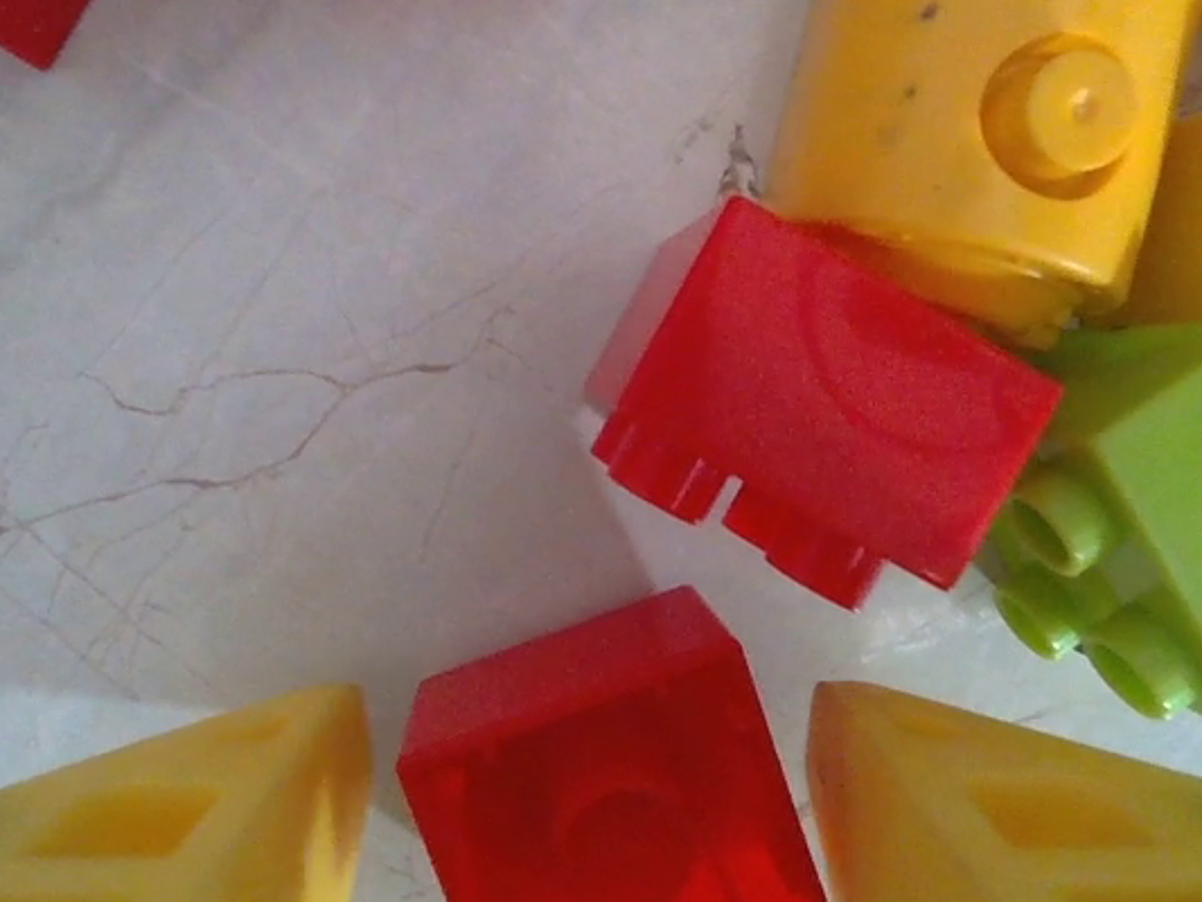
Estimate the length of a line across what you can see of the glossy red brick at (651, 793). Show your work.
Real span ≈ 3.1 cm
Endpoints: (432, 865), (777, 752)
Apparent span = sqrt((777 - 432)^2 + (865 - 752)^2) = 363 px
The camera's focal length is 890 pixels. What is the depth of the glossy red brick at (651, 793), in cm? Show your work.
Distance = focal length * real span / apparent span = 890 * 3.1 / 363 = 7.6 cm
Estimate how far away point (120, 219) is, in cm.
9.4
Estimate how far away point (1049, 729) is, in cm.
10.5
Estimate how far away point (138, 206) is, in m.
0.094
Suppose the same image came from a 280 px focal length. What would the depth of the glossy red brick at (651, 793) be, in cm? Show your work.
Distance = focal length * real span / apparent span = 280 * 3.1 / 363 = 2.4 cm
